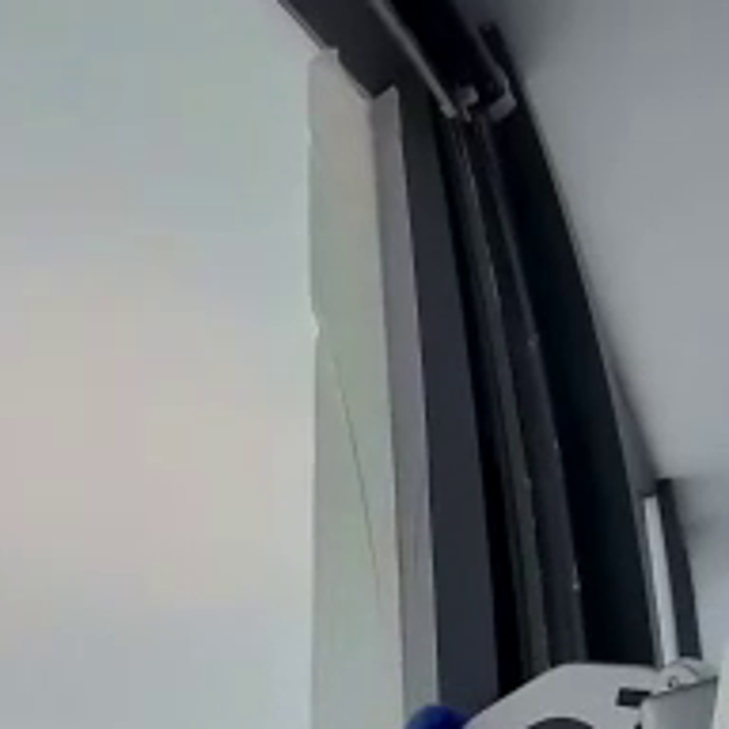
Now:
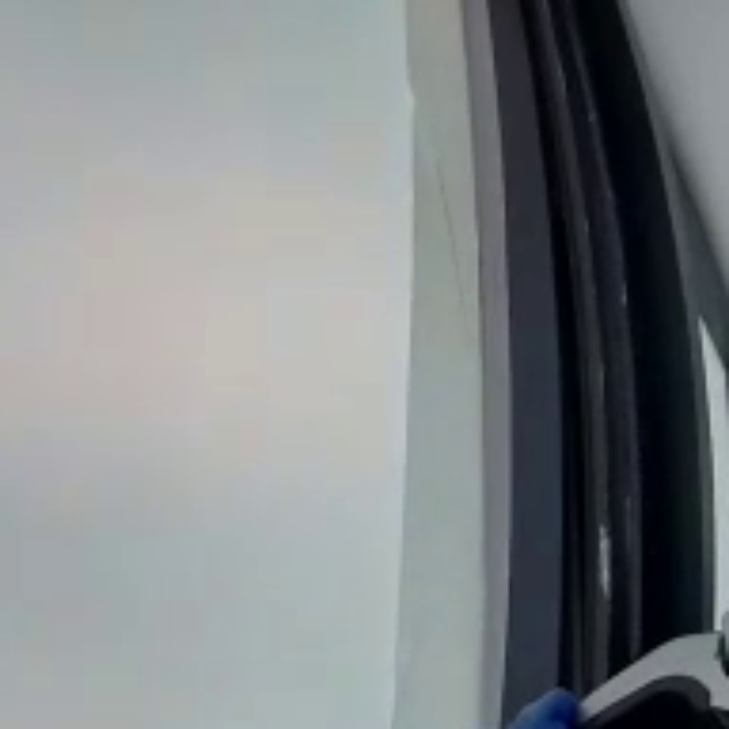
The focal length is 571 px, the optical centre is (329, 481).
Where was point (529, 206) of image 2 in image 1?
[457, 441]
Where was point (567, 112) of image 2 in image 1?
[502, 319]
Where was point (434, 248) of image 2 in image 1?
[341, 512]
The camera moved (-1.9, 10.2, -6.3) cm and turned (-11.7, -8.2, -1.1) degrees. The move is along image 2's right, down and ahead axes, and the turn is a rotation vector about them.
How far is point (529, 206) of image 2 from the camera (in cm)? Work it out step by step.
Match in image 1: (457, 441)
Lens distortion: too large to triangulate
Depth: about 35.0 cm
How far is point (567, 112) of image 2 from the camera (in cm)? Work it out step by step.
Match in image 1: (502, 319)
Lens distortion: too large to triangulate
Depth: about 33.7 cm
